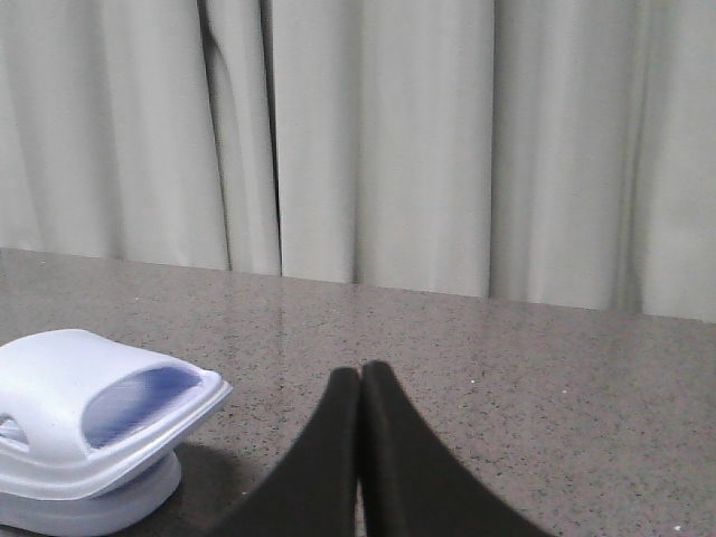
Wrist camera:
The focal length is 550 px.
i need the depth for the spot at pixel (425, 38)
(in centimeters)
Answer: 60.2 centimeters.
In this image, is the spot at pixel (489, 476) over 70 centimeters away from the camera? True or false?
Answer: False.
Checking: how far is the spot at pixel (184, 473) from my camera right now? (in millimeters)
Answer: 344 millimeters.
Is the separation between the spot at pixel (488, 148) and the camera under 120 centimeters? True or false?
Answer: True.
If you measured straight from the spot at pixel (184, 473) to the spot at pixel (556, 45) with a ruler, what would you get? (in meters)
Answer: 0.520 meters.
